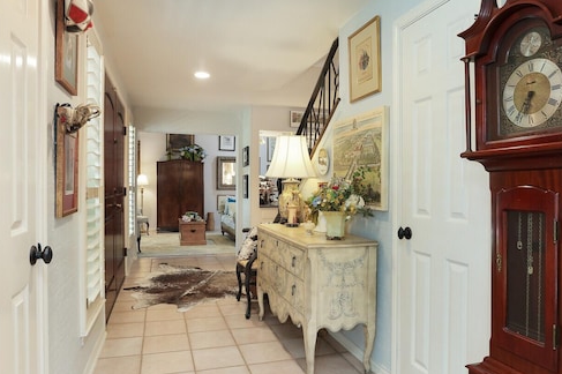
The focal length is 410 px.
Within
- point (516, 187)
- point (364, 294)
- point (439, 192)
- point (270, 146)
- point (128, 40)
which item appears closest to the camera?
point (516, 187)

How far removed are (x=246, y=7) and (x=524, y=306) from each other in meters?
2.46

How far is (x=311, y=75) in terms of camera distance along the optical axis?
5.12 m

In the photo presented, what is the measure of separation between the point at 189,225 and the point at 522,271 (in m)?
7.17

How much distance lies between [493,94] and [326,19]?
1877 millimetres

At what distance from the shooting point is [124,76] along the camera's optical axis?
15.3 feet

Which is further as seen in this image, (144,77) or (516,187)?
(144,77)

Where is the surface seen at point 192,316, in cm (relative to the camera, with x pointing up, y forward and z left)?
(-117, 373, 80)

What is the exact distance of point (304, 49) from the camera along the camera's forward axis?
12.2 ft

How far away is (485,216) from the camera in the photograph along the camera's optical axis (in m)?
1.74

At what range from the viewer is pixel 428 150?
2.11 m

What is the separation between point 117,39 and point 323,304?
2714 mm

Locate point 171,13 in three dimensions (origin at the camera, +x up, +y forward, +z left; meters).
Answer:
(1.24, 2.97, 0.78)

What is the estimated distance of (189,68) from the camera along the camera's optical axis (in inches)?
171

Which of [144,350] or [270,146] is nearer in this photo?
[144,350]

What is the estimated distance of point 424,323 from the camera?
2.15 metres

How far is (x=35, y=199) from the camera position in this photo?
1521mm

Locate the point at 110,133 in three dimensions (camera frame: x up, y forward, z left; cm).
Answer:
(47, 368, 150)

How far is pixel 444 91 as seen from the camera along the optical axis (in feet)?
6.53

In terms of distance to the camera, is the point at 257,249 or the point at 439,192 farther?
the point at 257,249

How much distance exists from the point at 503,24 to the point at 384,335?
1861mm

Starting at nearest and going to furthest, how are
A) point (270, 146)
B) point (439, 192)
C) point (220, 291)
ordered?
point (439, 192)
point (220, 291)
point (270, 146)

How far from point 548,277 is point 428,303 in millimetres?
949
